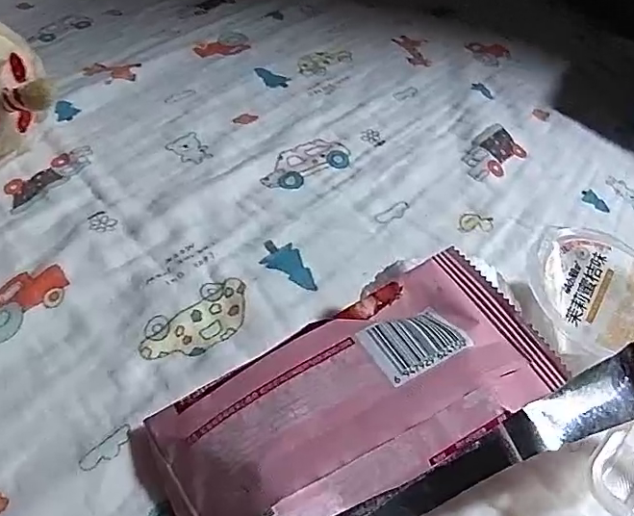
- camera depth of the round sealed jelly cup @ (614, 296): 0.211 meters
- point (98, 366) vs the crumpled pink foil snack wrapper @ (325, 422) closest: the crumpled pink foil snack wrapper @ (325, 422)
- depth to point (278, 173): 0.295 meters
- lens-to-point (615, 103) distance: 0.400 meters
